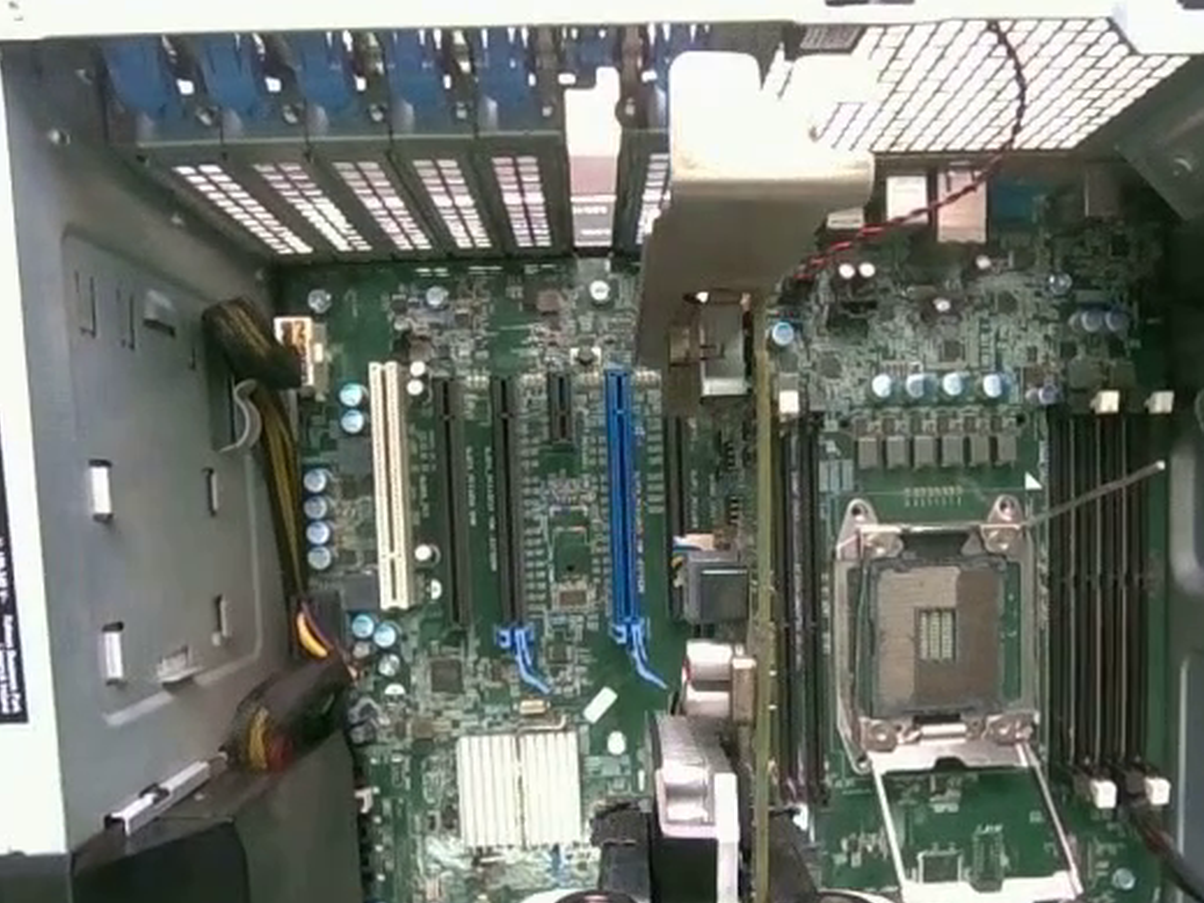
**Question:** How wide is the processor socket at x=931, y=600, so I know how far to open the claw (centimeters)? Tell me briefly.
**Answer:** A grasp on the processor socket at x=931, y=600 requires a jaw opening of about 7.5 centimeters.

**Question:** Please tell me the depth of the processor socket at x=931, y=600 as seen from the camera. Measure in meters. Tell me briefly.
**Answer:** The distance between the lens and the processor socket at x=931, y=600 is 0.340 meters.

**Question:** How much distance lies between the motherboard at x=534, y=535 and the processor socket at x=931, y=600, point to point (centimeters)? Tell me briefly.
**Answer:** The distance from the motherboard at x=534, y=535 to the processor socket at x=931, y=600 is 14.9 centimeters.

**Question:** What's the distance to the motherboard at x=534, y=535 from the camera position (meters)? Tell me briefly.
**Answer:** The motherboard at x=534, y=535 is at a depth of 0.334 meters.

